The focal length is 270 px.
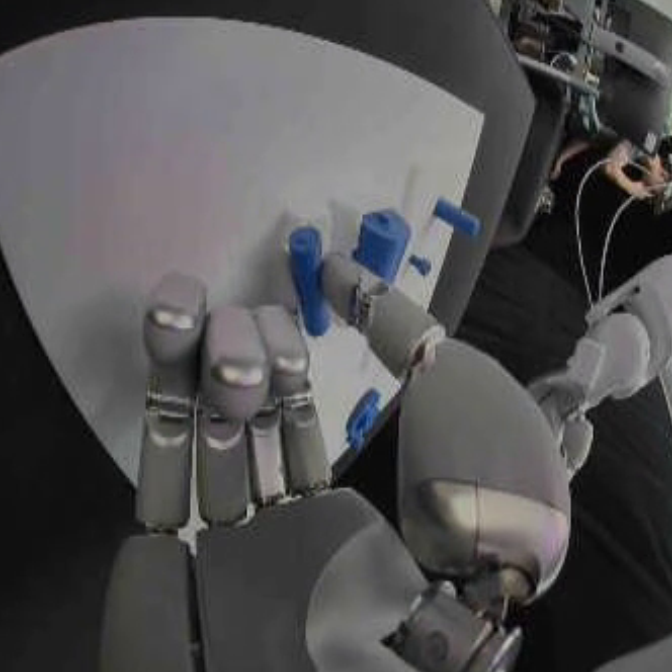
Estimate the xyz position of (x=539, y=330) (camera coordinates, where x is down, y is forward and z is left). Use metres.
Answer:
(-0.027, 1.611, -1.425)

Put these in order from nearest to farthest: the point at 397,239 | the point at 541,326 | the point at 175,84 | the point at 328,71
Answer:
the point at 175,84 < the point at 328,71 < the point at 397,239 < the point at 541,326

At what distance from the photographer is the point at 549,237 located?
6.838 feet

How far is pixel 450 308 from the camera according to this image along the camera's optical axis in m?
0.552

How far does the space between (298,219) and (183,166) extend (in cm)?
6.3

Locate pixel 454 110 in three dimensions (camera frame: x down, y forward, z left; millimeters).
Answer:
(-159, 197, -105)

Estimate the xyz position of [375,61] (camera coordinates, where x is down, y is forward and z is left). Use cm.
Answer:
(-11.6, 11.6, -2.1)

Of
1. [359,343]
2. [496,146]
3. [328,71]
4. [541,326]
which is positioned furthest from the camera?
[541,326]

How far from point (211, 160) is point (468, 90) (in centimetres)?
24.7

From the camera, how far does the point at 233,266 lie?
0.117 metres

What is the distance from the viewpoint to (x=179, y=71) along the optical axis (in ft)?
0.204

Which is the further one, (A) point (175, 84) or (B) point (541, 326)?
(B) point (541, 326)

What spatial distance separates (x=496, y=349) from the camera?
1403 millimetres

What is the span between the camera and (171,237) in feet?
0.289

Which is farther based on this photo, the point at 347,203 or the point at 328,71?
the point at 347,203

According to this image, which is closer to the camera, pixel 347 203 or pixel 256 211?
pixel 256 211

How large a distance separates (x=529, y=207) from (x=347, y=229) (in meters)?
1.346

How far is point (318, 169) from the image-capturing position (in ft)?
0.413

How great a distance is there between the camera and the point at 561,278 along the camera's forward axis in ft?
6.960

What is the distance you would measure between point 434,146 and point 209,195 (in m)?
0.185

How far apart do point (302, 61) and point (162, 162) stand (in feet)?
0.213

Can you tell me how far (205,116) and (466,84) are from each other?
239 mm

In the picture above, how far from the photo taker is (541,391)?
1.189 feet
